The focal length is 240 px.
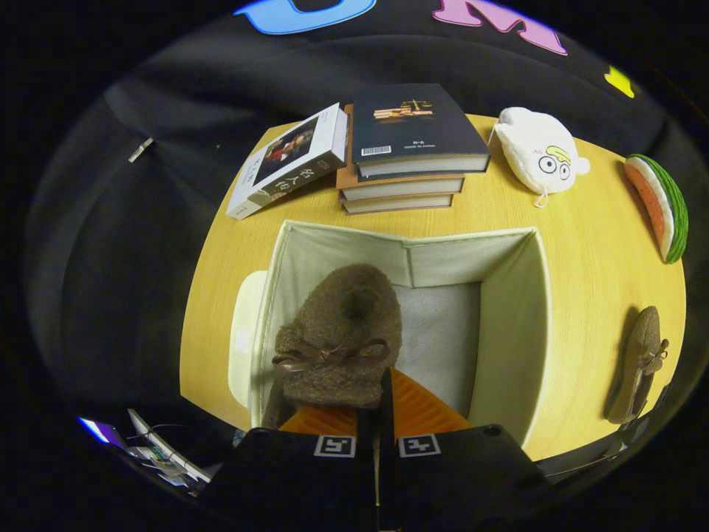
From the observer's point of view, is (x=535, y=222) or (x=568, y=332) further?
(x=535, y=222)

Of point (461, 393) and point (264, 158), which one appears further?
point (264, 158)

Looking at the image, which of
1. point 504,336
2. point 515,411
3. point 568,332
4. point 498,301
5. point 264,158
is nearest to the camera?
point 515,411

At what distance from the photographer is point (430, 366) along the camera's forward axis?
0.874 feet

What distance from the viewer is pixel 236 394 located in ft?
1.08

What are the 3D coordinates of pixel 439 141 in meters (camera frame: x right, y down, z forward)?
(0.098, -0.175, 0.245)

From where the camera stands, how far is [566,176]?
0.24m

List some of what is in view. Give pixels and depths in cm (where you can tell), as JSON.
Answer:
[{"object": "white book", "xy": [290, 159], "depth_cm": 33.4}, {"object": "white plush toy", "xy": [540, 151], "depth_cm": 24.4}, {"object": "brown fuzzy shoe", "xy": [340, 332]}, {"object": "cream fabric storage box", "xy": [540, 325], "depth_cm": 11.9}, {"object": "yellow wooden table", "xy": [593, 251]}, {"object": "watermelon-slice toy", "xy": [659, 207]}]

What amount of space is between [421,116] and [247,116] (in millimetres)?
572

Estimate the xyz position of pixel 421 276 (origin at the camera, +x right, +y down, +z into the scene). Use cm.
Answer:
(7.2, 1.3, 25.5)

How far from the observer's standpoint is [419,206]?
1.148 ft

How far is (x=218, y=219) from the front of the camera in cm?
49.0

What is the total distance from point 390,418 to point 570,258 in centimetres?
37.4

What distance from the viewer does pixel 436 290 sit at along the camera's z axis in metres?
0.30

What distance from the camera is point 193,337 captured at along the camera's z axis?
0.40 metres

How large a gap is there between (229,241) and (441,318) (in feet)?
1.39

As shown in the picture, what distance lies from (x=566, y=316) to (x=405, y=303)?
0.24m

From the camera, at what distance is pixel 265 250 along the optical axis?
1.345 feet
